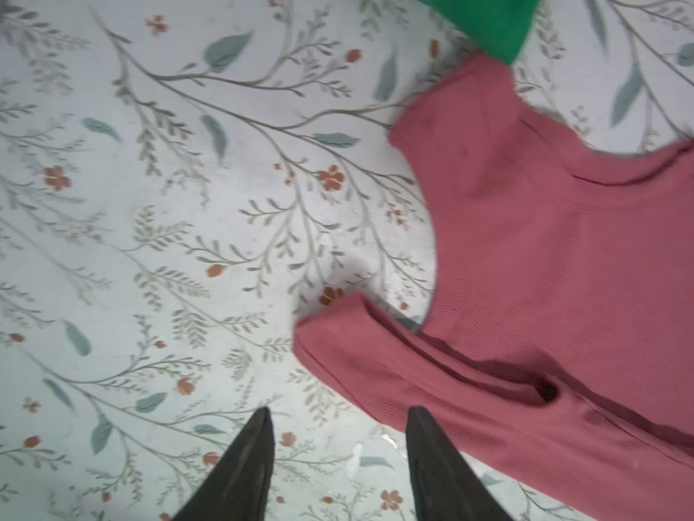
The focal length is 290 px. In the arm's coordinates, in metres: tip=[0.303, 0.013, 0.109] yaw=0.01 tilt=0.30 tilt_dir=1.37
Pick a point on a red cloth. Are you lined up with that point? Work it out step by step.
Red cloth: at (592, 364)
Going straight down, the gripper lands at: (332, 315)
Offset right in the image ~ 0.206 m
Offset up in the image ~ -0.052 m
Image right, in the arm's axes = (cos(yaw), sin(yaw)) = (cos(0.01), sin(0.01)) = (1.000, 0.010)
Image up, in the arm's axes = (-sin(yaw), cos(yaw)) = (-0.010, 1.000)
Move = offset right * image right + offset up * image up = 0.206 * (1.000, 0.010) + (-0.052) * (-0.010, 1.000) = (0.207, -0.050) m
New position = tip + move = (0.303, 0.013) + (0.207, -0.050) = (0.510, -0.037) m
Length of the move = sqrt(0.207**2 + (-0.050)**2) = 0.213 m
Lined up (within 0.02 m)? 0.213 >= 0.02, so no
